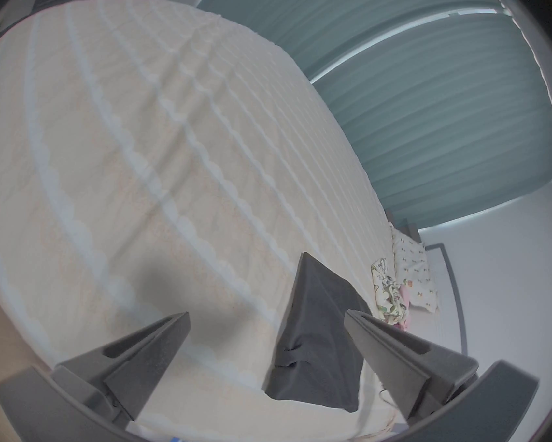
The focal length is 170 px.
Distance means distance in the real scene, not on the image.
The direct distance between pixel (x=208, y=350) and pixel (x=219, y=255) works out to 9.3 centimetres.
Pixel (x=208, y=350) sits 11.8 centimetres from the camera.
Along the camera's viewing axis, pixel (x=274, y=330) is 18.0 centimetres out.
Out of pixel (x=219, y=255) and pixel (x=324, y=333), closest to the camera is pixel (x=219, y=255).
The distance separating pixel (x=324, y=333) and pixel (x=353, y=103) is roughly 161.3 centimetres.
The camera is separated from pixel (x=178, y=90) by 18.0 centimetres.
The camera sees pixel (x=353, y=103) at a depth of 119.0 centimetres.
